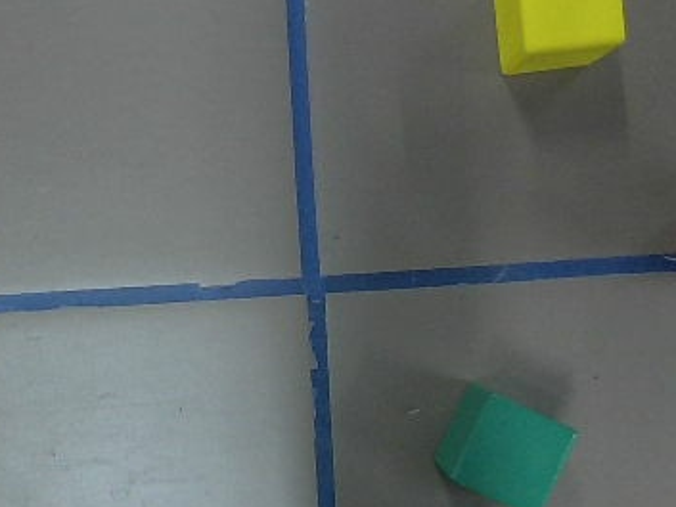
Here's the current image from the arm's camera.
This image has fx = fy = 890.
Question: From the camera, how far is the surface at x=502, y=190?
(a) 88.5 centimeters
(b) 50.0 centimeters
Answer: (b) 50.0 centimeters

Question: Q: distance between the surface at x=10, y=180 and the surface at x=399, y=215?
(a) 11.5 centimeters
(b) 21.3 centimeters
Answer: (b) 21.3 centimeters

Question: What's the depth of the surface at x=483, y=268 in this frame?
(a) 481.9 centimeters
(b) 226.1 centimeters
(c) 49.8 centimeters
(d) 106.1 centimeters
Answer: (c) 49.8 centimeters

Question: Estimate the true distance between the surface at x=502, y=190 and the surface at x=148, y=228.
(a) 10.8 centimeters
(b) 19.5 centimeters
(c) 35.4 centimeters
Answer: (b) 19.5 centimeters

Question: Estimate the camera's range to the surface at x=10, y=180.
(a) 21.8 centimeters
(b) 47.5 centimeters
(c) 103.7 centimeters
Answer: (b) 47.5 centimeters

